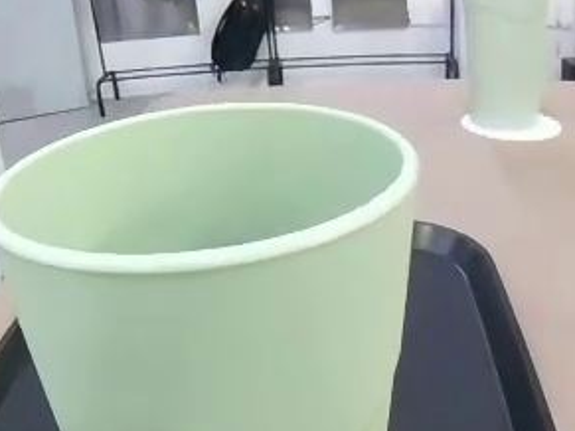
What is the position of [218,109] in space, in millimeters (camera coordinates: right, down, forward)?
(-17, -27, 178)

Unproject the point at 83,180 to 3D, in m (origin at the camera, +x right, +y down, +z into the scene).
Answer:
(-0.048, -0.009, 0.164)

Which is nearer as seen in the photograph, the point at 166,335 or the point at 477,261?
the point at 166,335

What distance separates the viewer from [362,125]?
0.159m

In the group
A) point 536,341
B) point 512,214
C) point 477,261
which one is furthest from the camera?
point 512,214

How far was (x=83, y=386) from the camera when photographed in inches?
4.77

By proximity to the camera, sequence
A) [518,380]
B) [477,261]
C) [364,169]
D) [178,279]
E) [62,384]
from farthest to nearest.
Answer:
[477,261]
[518,380]
[364,169]
[62,384]
[178,279]

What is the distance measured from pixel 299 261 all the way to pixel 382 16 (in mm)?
3900

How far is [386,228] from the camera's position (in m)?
0.119

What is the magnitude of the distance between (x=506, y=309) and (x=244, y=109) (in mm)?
223

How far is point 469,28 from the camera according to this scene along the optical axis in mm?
637

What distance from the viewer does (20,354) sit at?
13.95 inches

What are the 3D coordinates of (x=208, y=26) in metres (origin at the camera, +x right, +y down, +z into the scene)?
(-0.419, -1.041, 3.840)

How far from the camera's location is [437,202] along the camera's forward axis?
51.2 centimetres

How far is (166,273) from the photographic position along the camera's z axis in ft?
0.342

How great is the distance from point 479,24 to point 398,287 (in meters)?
0.547

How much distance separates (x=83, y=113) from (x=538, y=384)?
13.160 ft

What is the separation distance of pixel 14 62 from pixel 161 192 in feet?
13.920

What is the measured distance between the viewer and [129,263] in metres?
0.105

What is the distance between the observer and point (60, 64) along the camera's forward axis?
4013 mm

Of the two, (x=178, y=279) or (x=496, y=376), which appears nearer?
(x=178, y=279)

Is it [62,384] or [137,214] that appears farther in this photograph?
[137,214]

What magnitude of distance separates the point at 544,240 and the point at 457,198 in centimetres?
8.5
